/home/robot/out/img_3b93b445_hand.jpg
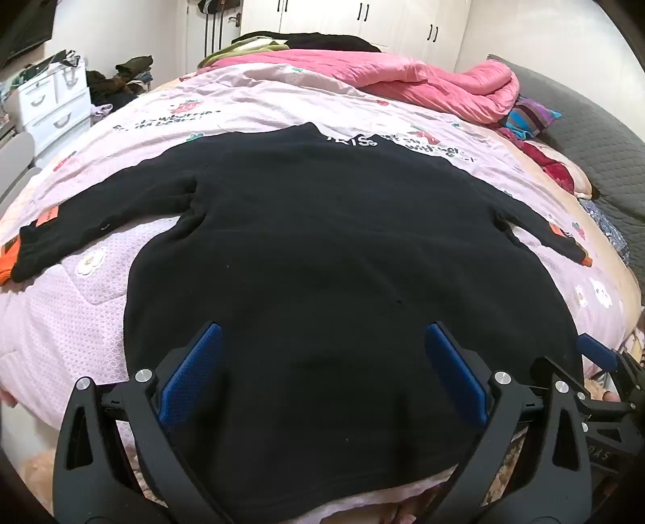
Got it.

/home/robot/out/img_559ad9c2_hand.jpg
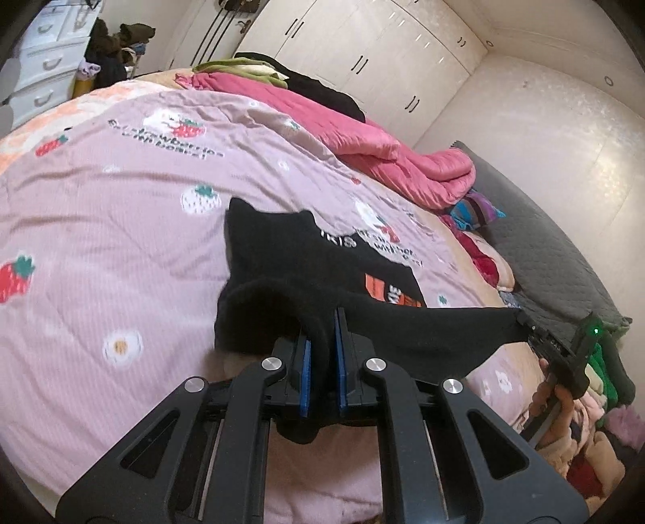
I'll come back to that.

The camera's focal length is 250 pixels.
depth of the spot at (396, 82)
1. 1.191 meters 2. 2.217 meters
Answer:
2.
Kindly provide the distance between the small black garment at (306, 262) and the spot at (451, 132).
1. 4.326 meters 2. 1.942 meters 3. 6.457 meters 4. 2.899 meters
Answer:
4.
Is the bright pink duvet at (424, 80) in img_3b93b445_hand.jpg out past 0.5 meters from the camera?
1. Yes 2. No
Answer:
1.
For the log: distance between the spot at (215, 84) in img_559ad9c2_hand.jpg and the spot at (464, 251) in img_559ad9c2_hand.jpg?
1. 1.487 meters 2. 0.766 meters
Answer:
1.
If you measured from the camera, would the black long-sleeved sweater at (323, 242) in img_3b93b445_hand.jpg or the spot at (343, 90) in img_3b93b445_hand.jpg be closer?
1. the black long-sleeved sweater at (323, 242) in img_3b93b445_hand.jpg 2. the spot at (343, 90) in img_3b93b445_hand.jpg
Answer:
1.
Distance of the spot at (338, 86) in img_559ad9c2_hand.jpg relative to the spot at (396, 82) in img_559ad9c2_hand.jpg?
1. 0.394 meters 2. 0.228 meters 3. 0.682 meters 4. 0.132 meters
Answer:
3.
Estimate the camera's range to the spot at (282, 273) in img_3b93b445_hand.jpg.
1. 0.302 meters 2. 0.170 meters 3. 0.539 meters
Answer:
2.
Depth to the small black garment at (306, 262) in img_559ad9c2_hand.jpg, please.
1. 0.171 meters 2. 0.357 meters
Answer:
2.
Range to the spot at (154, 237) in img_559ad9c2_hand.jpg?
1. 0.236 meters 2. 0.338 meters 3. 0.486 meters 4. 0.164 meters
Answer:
1.
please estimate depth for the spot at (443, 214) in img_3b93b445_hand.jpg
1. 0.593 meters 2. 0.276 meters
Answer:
2.
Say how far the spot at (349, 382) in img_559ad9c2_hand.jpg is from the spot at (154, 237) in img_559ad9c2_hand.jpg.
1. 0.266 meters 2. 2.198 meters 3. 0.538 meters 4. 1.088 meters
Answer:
1.
